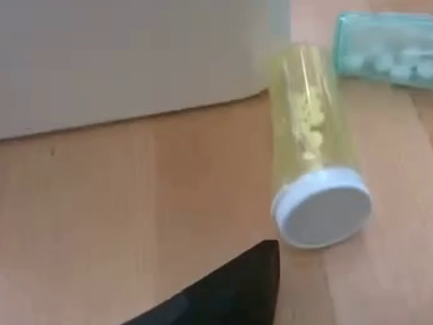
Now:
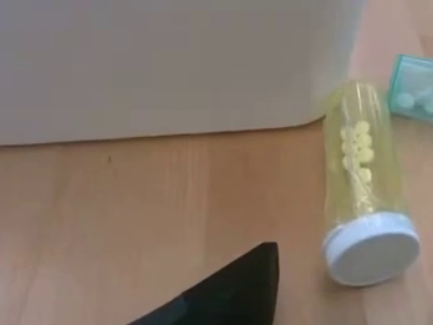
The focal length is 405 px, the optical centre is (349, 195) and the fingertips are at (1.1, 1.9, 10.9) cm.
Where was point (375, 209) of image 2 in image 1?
[321, 167]
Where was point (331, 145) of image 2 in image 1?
[277, 111]
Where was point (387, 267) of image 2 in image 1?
[342, 224]
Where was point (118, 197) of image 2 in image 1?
[64, 188]
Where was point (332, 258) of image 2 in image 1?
[282, 219]
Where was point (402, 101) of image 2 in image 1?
[350, 61]
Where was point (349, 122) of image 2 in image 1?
[292, 86]
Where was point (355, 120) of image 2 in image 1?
[300, 83]
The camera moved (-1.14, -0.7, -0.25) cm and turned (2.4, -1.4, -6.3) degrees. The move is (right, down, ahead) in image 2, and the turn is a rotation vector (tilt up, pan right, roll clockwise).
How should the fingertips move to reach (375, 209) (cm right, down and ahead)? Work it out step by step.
Match in image 1: (321, 167)
Lens distortion: small
With the camera's turn undone = (321, 167) rotated by (-2.4, 1.4, 6.3) degrees = (333, 182)
Parallax in x = 333 - 375 = -42 px
Pixels from centre = 333 - 349 = -16 px
Depth = (focal length * move right - pixels from centre * move ahead) / parallax = (405 * (-1.14) - (-16) * (-0.25)) / (-42) = (-461.7 - 4) / (-42) = -465.7 / (-42) = 11.1 cm
Right of the camera = (x - centre x) * depth / focal length = (375 - 349) * 11.1 / 405 = 0.7 cm
Down from the camera = (y - centre y) * depth / focal length = (209 - 195) * 11.1 / 405 = 0.4 cm
Offset = (right, down, depth) - fingertips = (0.7, 0.4, 11.1) - (1.1, 1.9, 10.9) = (-0.4, -1.5, 0.2) cm
Between the fingers? maybe
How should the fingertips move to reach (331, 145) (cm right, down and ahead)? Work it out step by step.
Match in image 1: (277, 111)
Lens distortion: small
With the camera's turn undone = (277, 111) rotated by (-2.4, 1.4, 6.3) degrees = (296, 122)
Parallax in x = 296 - 331 = -35 px
Pixels from centre = 296 - 349 = -53 px
Depth = (focal length * move right - pixels from centre * move ahead) / parallax = (405 * (-1.14) - (-53) * (-0.25)) / (-35) = (-461.7 - 13.25) / (-35) = -474.95 / (-35) = 13.6 cm
Right of the camera = (x - centre x) * depth / focal length = (331 - 349) * 13.6 / 405 = -0.6 cm
Down from the camera = (y - centre y) * depth / focal length = (145 - 195) * 13.6 / 405 = -1.7 cm
Offset = (right, down, depth) - fingertips = (-0.6, -1.7, 13.6) - (1.1, 1.9, 10.9) = (-1.7, -3.6, 2.7) cm
Between the fingers? no
